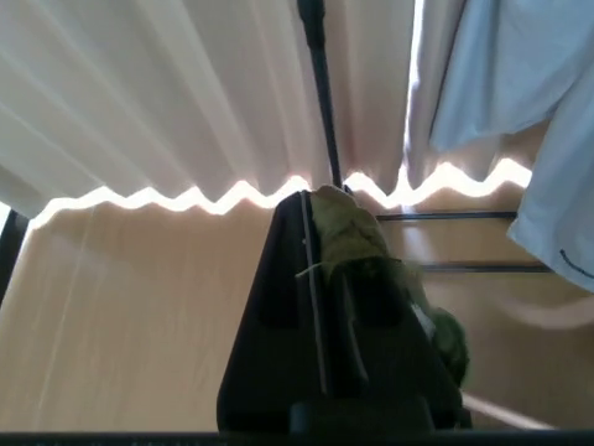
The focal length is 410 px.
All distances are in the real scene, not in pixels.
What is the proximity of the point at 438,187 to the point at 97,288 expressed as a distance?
119.6 cm

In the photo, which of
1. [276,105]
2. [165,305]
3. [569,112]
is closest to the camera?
[569,112]

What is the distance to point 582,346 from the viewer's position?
1026 millimetres

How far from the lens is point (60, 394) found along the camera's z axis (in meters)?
1.29

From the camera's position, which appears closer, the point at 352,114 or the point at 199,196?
the point at 352,114

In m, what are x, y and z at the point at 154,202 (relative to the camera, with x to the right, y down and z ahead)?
(-0.528, -0.075, 1.492)

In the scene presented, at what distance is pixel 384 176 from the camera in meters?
1.23

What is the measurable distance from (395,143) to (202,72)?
1.673ft

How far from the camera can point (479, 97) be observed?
0.87 metres

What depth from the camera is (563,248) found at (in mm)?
852

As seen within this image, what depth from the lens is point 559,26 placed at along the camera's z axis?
0.59 m

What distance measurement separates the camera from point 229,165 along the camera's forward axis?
4.300 feet

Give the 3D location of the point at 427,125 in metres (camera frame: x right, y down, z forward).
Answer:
(0.313, -0.234, 0.995)

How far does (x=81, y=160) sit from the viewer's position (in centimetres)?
123.7

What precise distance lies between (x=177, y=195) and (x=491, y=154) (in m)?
1.01

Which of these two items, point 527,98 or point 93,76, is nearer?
point 527,98

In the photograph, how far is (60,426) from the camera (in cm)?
123.3

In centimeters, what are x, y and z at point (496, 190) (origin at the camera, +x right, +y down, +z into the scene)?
(58.4, -9.6, 121.3)

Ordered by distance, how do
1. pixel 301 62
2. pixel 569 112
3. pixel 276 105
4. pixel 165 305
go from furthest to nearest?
pixel 165 305 → pixel 276 105 → pixel 301 62 → pixel 569 112

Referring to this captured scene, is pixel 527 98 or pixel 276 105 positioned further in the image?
pixel 276 105

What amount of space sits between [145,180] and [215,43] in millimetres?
702

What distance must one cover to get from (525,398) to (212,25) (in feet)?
3.63

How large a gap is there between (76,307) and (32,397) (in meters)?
0.31
